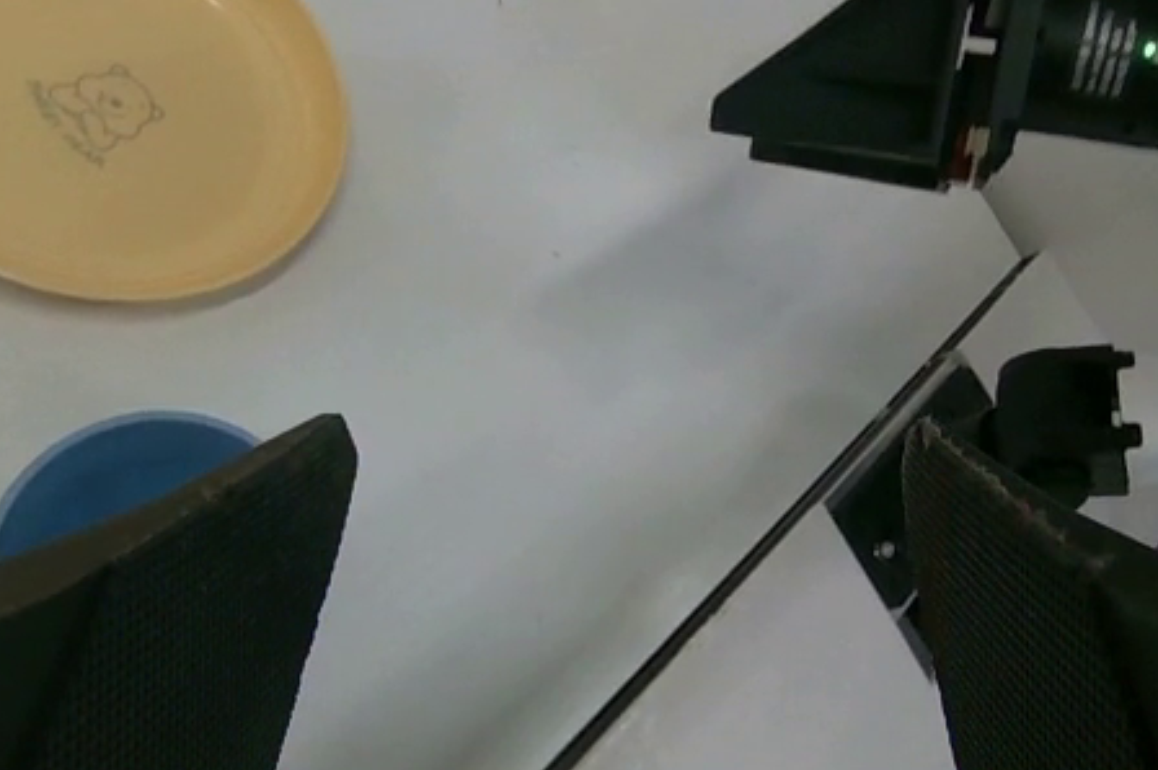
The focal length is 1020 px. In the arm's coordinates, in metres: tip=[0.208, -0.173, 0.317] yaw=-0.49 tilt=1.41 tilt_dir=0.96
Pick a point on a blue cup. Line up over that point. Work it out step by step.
Blue cup: pixel (120, 463)
Going straight down, the gripper lands at: (161, 670)
Offset right in the picture ≈ -0.043 m
Offset up in the picture ≈ 0.040 m
Picture right, in the arm's axes = (cos(yaw), sin(yaw)) = (cos(-0.49), sin(-0.49)) = (0.882, -0.471)
Picture up, in the arm's axes = (-sin(yaw), cos(yaw)) = (0.471, 0.882)
Move = offset right × picture right + offset up × picture up = -0.043 × (0.882, -0.471) + 0.040 × (0.471, 0.882) = (-0.019, 0.056) m
Target = tip + move = (0.208, -0.173) + (-0.019, 0.056) = (0.189, -0.117) m
Distance to move = √((-0.019)² + 0.056²) = 0.059 m
Lined up before moving (within 0.02 m)? 0.059 ≥ 0.02, so no
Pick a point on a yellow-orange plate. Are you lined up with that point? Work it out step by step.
Yellow-orange plate: pixel (89, 94)
Going straight down, the gripper lands at: (161, 670)
Offset right in the picture ≈ -0.081 m
Offset up in the picture ≈ 0.223 m
Picture right, in the arm's axes = (cos(yaw), sin(yaw)) = (cos(-0.49), sin(-0.49)) = (0.882, -0.471)
Picture up, in the arm's axes = (-sin(yaw), cos(yaw)) = (0.471, 0.882)
Move = offset right × picture right + offset up × picture up = -0.081 × (0.882, -0.471) + 0.223 × (0.471, 0.882) = (0.034, 0.235) m
Target = tip + move = (0.208, -0.173) + (0.034, 0.235) = (0.242, 0.062) m
Distance to move = √(0.034² + 0.235²) = 0.237 m
Lined up (within 0.02 m)? 0.237 ≥ 0.02, so no
